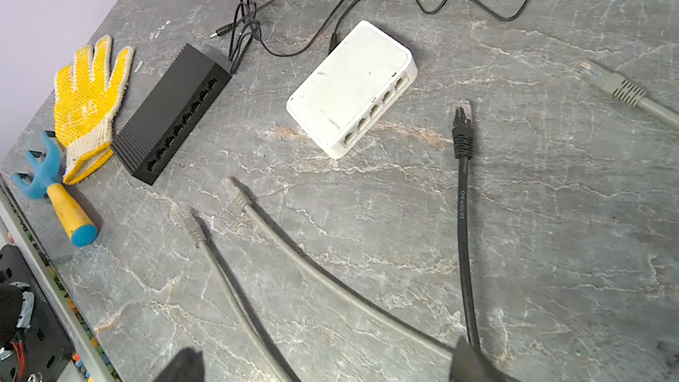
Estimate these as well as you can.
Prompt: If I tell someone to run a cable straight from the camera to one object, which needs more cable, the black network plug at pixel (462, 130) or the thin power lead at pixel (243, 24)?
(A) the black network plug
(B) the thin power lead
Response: (B) the thin power lead

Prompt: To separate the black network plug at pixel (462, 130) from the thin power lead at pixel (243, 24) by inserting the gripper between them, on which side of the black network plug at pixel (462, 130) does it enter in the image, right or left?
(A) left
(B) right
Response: (A) left

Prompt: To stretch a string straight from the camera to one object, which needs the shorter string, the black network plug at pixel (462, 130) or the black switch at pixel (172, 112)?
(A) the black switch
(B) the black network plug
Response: (B) the black network plug

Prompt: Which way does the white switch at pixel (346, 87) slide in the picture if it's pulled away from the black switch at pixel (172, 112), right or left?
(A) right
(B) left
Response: (A) right

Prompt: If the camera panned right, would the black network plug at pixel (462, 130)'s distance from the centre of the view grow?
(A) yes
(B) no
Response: (B) no

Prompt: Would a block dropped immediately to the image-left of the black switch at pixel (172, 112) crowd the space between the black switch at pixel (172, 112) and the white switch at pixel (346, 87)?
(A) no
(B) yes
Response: (A) no

